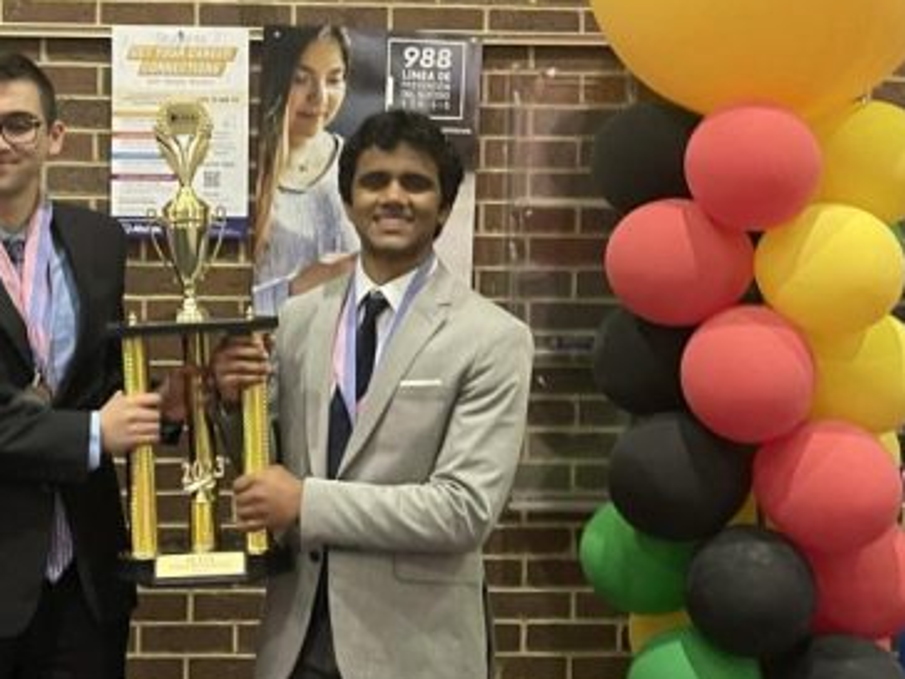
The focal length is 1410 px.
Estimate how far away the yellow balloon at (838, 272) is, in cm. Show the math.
Endpoints: (754, 272), (904, 272)
Actual size ≈ 22.8 cm
Size in the image = 904 - 754 = 150 px
Depth = focal length × actual size / size in the image = 1410 × 22.8 / 150 = 214.3 cm
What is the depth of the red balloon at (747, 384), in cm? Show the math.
Endpoints: (749, 304), (749, 446)
Actual size ≈ 21.5 cm
Size in the image = 446 - 304 = 142 px
Depth = focal length × actual size / size in the image = 1410 × 21.5 / 142 = 213.5 cm
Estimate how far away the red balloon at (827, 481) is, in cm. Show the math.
Endpoints: (752, 486), (902, 486)
Actual size ≈ 23.0 cm
Size in the image = 902 - 752 = 150 px
Depth = focal length × actual size / size in the image = 1410 × 23.0 / 150 = 216.2 cm
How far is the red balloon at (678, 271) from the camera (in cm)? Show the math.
Endpoints: (603, 261), (753, 261)
Actual size ≈ 23.4 cm
Size in the image = 753 - 603 = 150 px
Depth = focal length × actual size / size in the image = 1410 × 23.4 / 150 = 220.0 cm
